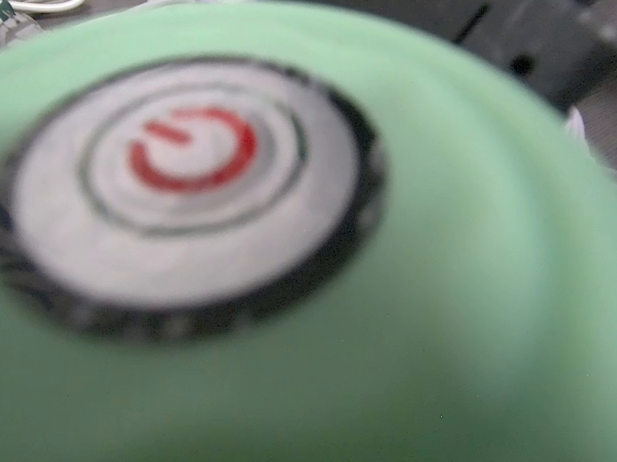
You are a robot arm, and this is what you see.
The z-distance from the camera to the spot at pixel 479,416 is 2 inches.
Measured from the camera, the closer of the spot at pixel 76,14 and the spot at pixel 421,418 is the spot at pixel 421,418.
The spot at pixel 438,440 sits 2 inches from the camera.
